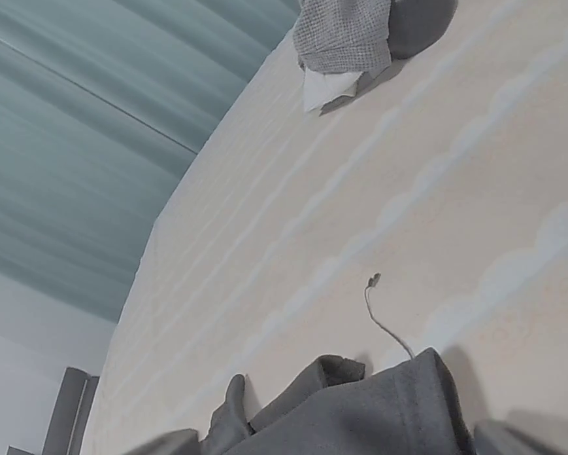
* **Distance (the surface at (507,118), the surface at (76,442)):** 2582 millimeters
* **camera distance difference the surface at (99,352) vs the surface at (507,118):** 2096 millimeters
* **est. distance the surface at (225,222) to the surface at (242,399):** 281 millimeters
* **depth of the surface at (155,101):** 1486 millimeters
